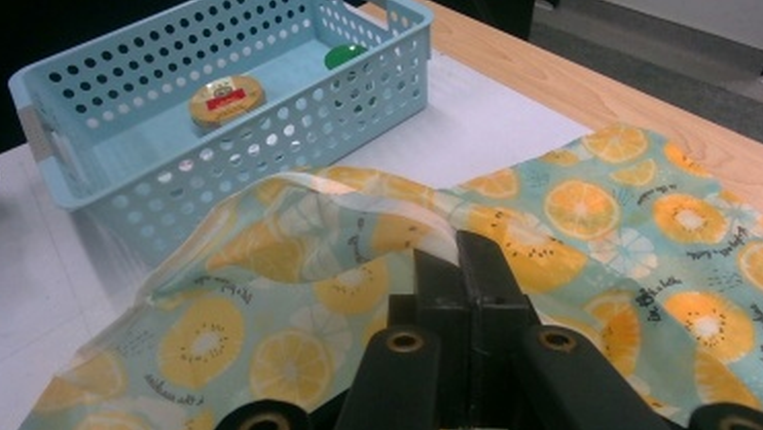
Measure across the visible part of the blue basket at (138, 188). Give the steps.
True span ≈ 28.3 cm
Edges: (47, 182), (428, 29)
Span in the image = √((428 − 47)² + (182 − 29)²) = 411 px
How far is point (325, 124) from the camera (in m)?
0.35
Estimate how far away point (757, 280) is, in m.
0.26
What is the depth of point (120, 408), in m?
0.22
